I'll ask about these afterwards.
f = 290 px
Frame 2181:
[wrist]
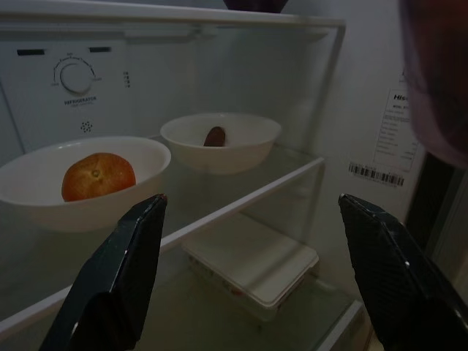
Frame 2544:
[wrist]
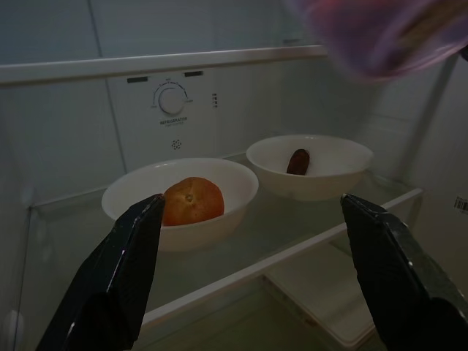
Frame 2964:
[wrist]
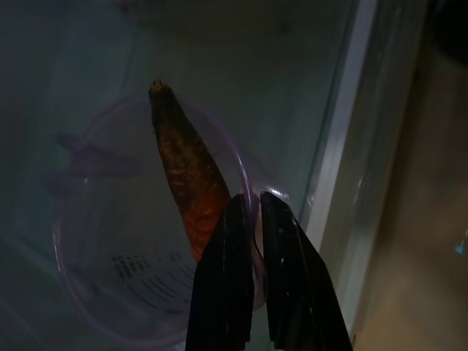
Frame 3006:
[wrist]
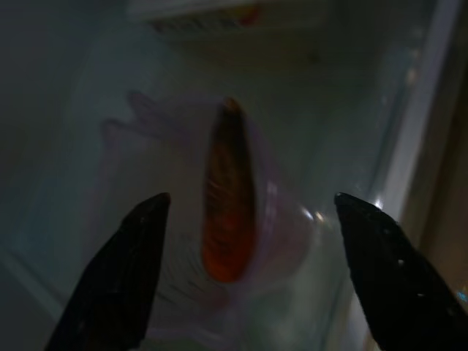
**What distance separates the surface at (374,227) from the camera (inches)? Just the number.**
3.2

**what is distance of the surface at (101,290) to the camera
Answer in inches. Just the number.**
2.6

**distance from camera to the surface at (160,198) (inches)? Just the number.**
4.1

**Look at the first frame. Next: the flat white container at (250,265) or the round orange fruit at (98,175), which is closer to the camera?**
round orange fruit

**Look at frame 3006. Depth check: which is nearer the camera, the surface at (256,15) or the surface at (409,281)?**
surface at (409,281)

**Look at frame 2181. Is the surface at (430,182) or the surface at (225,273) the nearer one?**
surface at (430,182)

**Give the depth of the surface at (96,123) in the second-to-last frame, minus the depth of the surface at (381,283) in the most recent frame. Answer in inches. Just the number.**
2.3

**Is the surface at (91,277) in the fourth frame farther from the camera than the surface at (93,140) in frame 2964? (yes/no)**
No

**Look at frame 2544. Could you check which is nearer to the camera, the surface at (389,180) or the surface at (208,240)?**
surface at (208,240)

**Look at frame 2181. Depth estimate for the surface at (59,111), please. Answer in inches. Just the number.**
16.4

